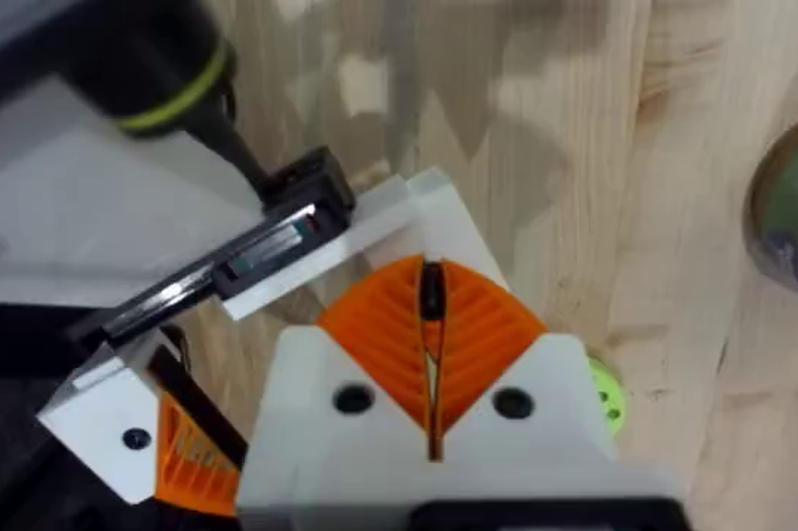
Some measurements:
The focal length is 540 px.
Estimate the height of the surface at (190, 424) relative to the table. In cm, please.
18.5 cm
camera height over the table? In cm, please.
35.0 cm
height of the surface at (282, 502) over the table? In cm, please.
28.5 cm
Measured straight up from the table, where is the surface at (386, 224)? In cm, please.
18.7 cm
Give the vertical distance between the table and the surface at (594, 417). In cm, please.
26.4 cm
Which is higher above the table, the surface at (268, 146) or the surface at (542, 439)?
The surface at (542, 439)
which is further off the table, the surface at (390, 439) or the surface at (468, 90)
The surface at (390, 439)
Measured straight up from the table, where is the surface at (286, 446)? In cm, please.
27.5 cm
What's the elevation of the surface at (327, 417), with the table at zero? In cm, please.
26.7 cm
